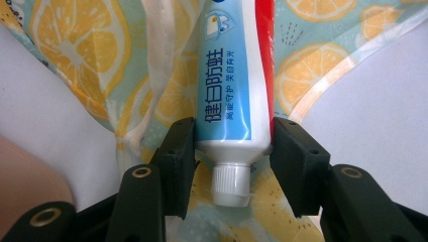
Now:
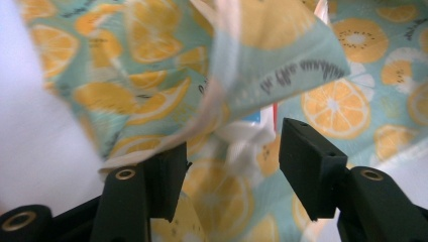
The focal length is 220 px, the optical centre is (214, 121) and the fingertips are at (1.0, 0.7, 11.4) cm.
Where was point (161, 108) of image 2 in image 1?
out of view
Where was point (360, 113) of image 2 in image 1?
out of view
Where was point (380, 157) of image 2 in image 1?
[365, 37]
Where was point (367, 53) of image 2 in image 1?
out of view
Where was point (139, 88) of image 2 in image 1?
out of view
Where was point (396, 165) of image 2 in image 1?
[381, 44]
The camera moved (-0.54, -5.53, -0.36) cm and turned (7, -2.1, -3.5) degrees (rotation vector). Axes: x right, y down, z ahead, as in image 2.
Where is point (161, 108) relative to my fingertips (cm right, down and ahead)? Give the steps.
Same point in image 1: out of view, so can't triangulate
Depth ≈ 13.8 cm
Right of the camera = (x − centre x) × depth / focal length = (161 − 214) × 13.8 / 220 = -3.3 cm
Down from the camera = (y − centre y) × depth / focal length = (108 − 121) × 13.8 / 220 = -0.8 cm
From the fingertips = (right, down, depth) − fingertips = (-3.3, -0.8, 13.8) − (1.0, 0.7, 11.4) = (-4.3, -1.5, 2.4) cm
Would closing now pinch that exact spot? no
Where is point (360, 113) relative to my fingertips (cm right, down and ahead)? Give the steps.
Same point in image 1: out of view, so can't triangulate
Depth ≈ 15.6 cm
Right of the camera ≈ 10.5 cm
Down from the camera ≈ -0.6 cm
From the fingertips = (right, down, depth) − fingertips = (10.5, -0.6, 15.6) − (1.0, 0.7, 11.4) = (9.5, -1.3, 4.2) cm
Would closing now pinch that exact spot? no
